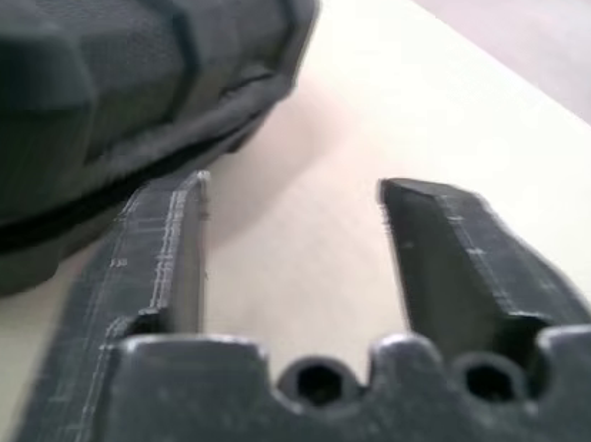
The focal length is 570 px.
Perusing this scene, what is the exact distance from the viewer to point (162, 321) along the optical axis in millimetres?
66

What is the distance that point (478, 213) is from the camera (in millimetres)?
85

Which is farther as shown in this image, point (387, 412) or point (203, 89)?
point (203, 89)

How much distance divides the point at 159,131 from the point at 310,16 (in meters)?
0.072

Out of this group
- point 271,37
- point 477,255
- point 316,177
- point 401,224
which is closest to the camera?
point 477,255

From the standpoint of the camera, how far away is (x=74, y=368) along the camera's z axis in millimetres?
64

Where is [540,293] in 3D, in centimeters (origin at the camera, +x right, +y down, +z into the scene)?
(2.9, 0.8, 7.1)

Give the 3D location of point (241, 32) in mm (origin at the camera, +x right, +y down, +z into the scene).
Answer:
(-13, -47, 136)

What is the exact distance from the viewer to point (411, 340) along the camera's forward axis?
0.063 metres

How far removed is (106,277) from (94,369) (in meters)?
0.011

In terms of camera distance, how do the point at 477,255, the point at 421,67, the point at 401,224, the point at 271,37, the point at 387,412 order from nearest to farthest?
the point at 387,412, the point at 477,255, the point at 401,224, the point at 271,37, the point at 421,67

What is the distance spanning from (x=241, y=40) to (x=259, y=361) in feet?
0.318

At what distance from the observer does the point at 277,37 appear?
15.2 cm

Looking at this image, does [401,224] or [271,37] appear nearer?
[401,224]

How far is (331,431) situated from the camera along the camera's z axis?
0.053m

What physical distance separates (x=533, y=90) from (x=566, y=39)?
0.095 metres

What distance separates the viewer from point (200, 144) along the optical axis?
0.490 ft

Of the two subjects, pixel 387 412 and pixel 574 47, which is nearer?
pixel 387 412

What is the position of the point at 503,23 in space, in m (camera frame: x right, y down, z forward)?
(0.129, -0.123, 0.350)

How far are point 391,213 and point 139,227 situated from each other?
51 mm

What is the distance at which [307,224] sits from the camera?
0.186 meters

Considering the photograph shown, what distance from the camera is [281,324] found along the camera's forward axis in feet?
0.523

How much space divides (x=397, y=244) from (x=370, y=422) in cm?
5.6
